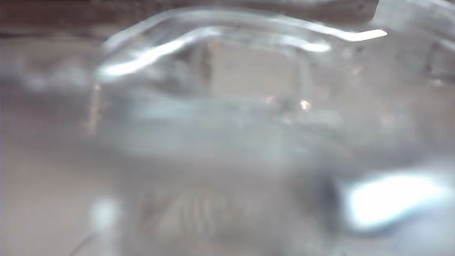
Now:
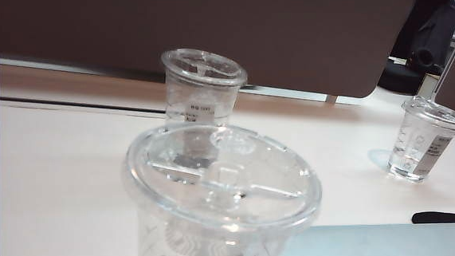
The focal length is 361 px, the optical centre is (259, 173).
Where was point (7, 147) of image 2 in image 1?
out of view
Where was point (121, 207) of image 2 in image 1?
[77, 188]
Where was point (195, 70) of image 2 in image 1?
out of view
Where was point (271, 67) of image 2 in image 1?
out of view
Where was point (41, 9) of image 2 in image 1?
out of view
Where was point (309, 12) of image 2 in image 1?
out of view
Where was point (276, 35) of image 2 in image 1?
out of view
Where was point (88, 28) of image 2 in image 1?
out of view
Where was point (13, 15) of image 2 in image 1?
out of view
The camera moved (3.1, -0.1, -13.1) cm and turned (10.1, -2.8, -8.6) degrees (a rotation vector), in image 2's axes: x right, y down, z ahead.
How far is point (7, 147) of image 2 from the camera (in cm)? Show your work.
Same point in image 1: out of view, so can't triangulate
Depth by eye ≈ 39.6 cm
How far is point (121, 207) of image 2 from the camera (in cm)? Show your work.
Same point in image 1: (77, 188)
Lens distortion: small
Corrected for the turn = (77, 188) rotated by (-10.1, 2.8, 8.6) degrees = (91, 225)
Shift in x = 91 − 121 = -30 px
Pixels from centre = 91 − 259 = -168 px
Depth = (focal length × move right − pixels from centre × move ahead) / shift = (361 × 3.1 − (-168) × (-13.1)) / (-30) = (1119.1 − 2200.8) / (-30) = -1081.7 / (-30) = 36.1 cm
